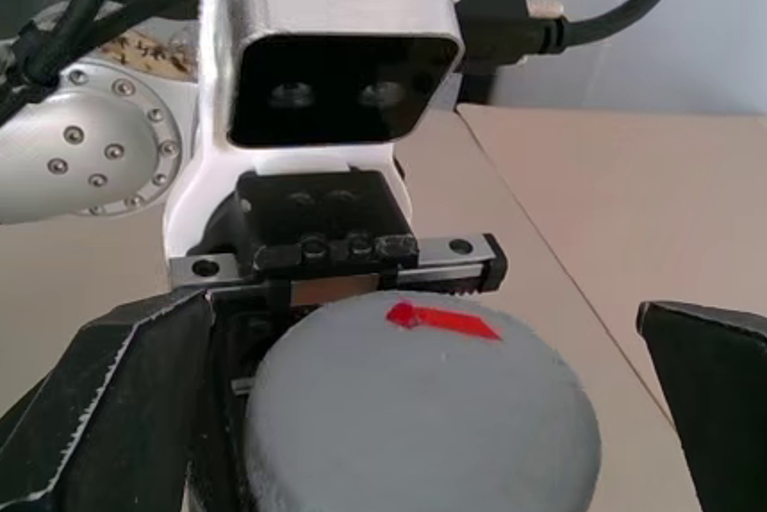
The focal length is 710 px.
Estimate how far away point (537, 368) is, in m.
0.100
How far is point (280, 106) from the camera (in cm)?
12.9
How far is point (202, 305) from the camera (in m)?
0.090
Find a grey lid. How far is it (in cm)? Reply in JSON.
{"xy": [425, 459], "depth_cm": 8.4}
